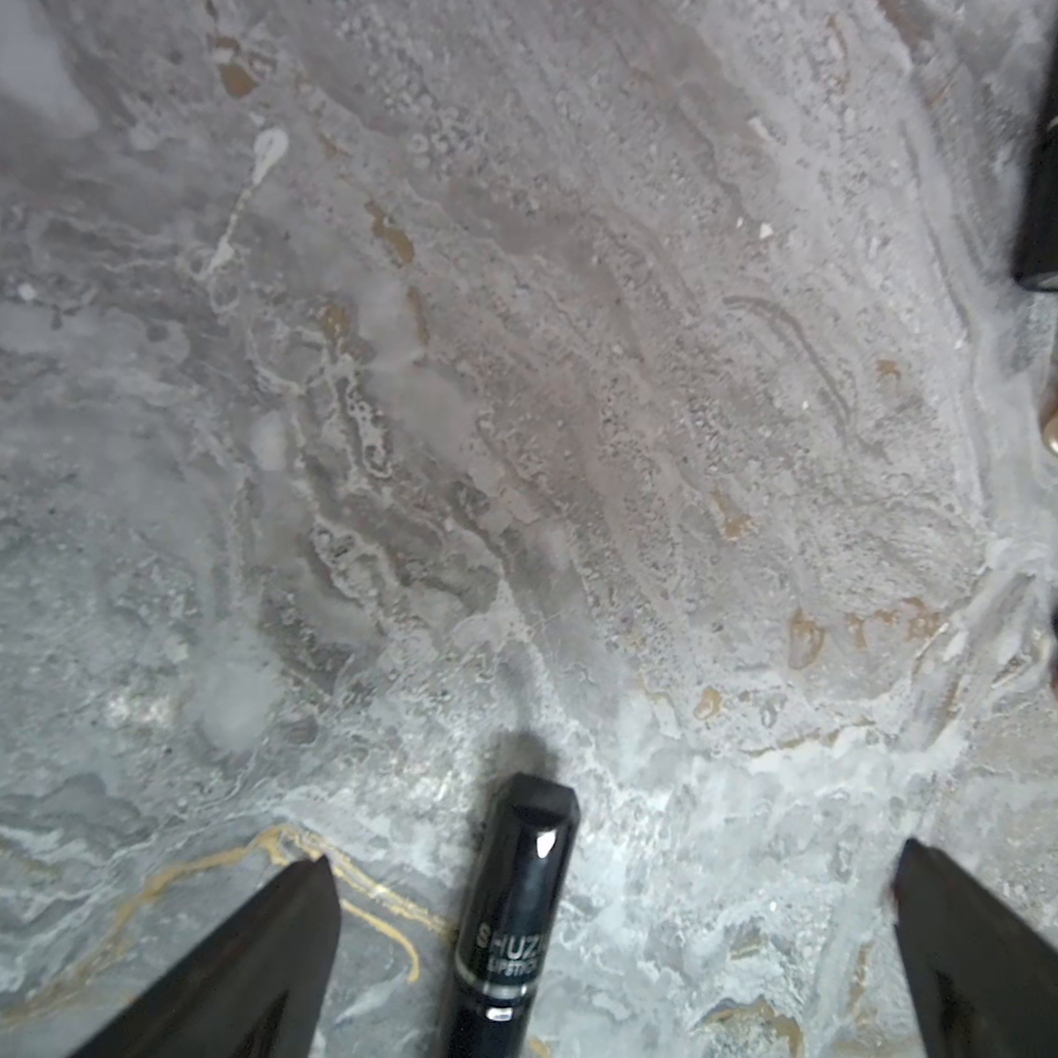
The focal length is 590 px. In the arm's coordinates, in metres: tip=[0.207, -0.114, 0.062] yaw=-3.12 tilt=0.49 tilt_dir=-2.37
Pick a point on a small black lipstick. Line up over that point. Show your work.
Small black lipstick: pixel (519, 868)
Spot straight below the gripper: (537, 739)
Offset right in the picture ≈ -0.008 m
Offset up in the picture ≈ -0.018 m
Picture right, in the arm's axes = (cos(yaw), sin(yaw)) = (cos(-3.12), sin(-3.12)) = (-1.000, -0.022)
Picture up, in the arm's axes = (-sin(yaw), cos(yaw)) = (0.022, -1.000)
Move = offset right * picture right + offset up * picture up = -0.008 * (-1.000, -0.022) + (-0.018) * (0.022, -1.000) = (0.008, 0.018) m
Target = tip + move = (0.207, -0.114) + (0.008, 0.018) = (0.215, -0.096) m
Distance to move = sqrt(0.008^2 + 0.018^2) = 0.01970 m
Lined up already (within 0.02 m)? 0.01970 < 0.02, so yes
